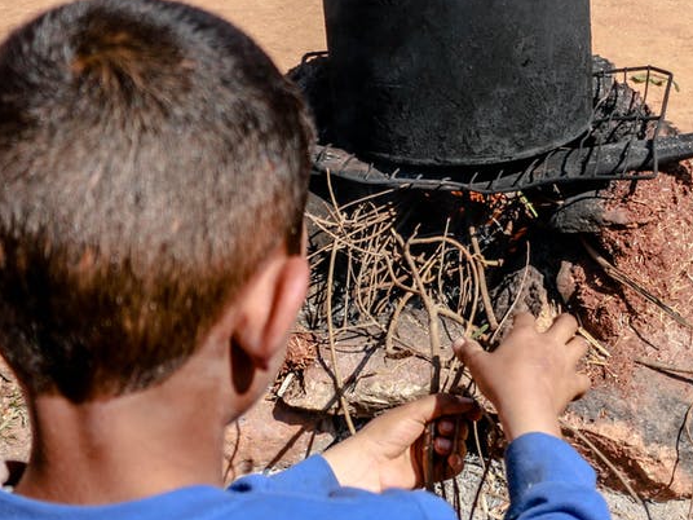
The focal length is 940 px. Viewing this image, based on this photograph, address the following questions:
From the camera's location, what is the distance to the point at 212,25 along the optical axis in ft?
3.88

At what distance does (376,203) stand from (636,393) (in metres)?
1.13

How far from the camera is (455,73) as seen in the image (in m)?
2.98

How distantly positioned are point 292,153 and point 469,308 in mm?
2317

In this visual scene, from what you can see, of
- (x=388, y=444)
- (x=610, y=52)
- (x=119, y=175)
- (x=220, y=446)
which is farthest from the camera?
(x=610, y=52)

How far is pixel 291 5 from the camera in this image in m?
6.91

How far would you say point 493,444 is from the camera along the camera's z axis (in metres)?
3.10

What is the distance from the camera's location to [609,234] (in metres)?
3.12

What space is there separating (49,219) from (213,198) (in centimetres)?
17

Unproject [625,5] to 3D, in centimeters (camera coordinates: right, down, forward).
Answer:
(199, -183, 651)

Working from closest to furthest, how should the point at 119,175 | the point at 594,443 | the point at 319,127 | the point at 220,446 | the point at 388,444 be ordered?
the point at 119,175, the point at 220,446, the point at 388,444, the point at 594,443, the point at 319,127

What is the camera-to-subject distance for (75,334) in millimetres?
1130

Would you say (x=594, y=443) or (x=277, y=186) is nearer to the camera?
(x=277, y=186)

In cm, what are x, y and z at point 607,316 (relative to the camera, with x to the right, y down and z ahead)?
(91, 20, 318)

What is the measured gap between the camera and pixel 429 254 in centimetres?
339

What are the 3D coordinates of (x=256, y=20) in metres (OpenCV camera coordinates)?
(-0.60, -1.65, 6.66)

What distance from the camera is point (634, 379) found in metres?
3.08

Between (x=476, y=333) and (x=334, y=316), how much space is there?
0.52 m

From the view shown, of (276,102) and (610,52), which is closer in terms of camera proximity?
(276,102)

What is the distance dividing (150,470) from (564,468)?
69 cm

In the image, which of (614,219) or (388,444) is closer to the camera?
(388,444)

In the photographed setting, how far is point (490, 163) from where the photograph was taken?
122 inches

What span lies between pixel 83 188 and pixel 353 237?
2.29m
